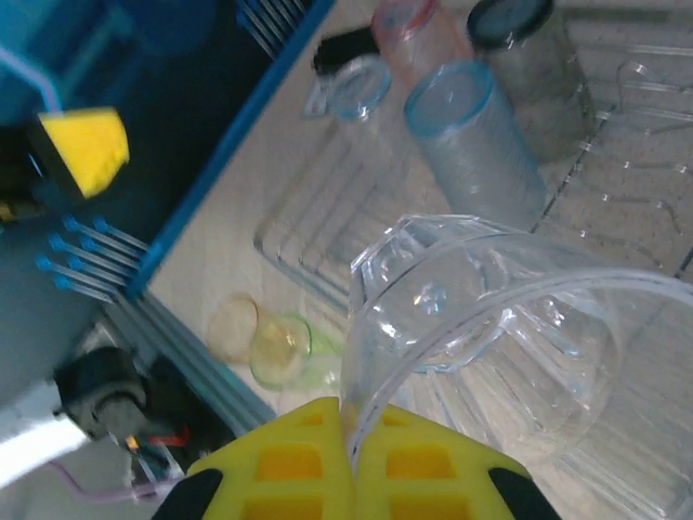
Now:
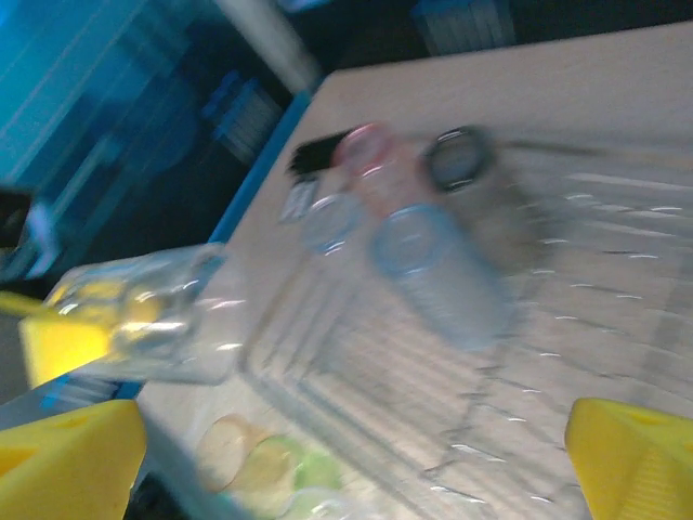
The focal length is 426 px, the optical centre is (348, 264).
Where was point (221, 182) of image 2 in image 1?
[240, 74]
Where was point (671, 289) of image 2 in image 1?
out of view
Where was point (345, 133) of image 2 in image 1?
[377, 22]
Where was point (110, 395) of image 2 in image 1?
[124, 284]
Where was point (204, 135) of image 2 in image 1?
[224, 19]
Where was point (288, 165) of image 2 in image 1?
[314, 55]
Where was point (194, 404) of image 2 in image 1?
[206, 292]
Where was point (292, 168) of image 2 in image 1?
[318, 58]
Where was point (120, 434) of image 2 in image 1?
on the gripper
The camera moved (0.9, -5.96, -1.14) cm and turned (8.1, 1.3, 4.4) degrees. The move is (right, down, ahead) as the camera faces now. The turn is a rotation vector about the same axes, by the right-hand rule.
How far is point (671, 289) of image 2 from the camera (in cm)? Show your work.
Same point in image 1: out of view, so can't triangulate
Depth by eye ≈ 36.0 cm
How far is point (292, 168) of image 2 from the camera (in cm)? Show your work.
Same point in image 1: (318, 58)
Lens distortion: small
Corrected for the turn = (318, 58) rotated by (-8.1, -1.3, -4.4) degrees = (298, 131)
Parallax in y = 131 - 168 = -37 px
Pixels from centre = 131 - 264 = -133 px
Depth = (focal length * move down - pixels from centre * move ahead) / parallax = (426 * (-5.96) - (-133) * (-1.14)) / (-37) = (-2538.96 - 151.62) / (-37) = -2690.58 / (-37) = 72.7 cm
